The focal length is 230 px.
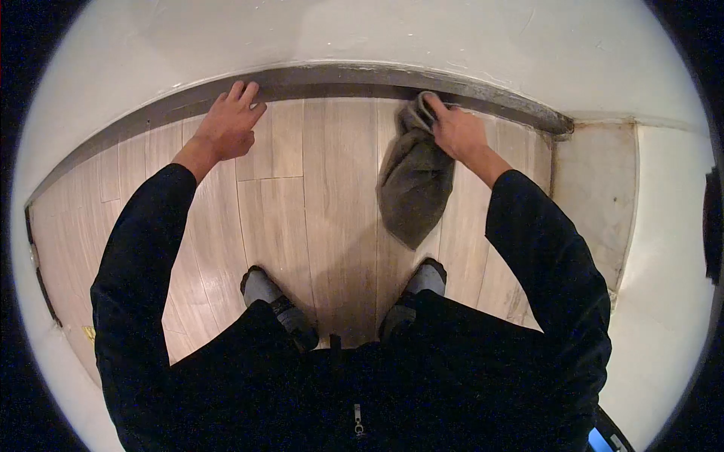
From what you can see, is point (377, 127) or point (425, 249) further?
point (425, 249)

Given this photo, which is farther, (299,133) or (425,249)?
(425,249)

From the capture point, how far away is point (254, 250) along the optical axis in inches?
18.71

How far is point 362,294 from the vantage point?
1.759 feet

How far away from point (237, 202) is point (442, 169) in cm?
44.0

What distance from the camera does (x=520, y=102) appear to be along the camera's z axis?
0.371 m

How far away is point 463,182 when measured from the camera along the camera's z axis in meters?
0.495

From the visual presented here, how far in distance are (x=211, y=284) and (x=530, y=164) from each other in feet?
2.943

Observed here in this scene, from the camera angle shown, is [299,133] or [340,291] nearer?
[299,133]

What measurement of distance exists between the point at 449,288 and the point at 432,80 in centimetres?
49.4

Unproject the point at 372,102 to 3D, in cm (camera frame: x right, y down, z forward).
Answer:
(1.4, -25.3, 43.1)

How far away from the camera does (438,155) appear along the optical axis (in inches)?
17.17

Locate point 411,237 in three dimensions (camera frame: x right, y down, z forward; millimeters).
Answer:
(102, 27, 511)

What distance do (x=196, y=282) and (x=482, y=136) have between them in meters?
0.735

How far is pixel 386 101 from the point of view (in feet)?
1.422

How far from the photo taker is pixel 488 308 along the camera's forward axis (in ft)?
1.984

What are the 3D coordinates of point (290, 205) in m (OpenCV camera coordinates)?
(-0.156, -0.043, 0.465)

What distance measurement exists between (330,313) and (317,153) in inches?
14.60

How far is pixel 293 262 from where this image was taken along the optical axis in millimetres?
496

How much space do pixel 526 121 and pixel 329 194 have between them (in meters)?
0.547

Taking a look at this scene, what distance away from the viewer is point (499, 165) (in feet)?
1.021
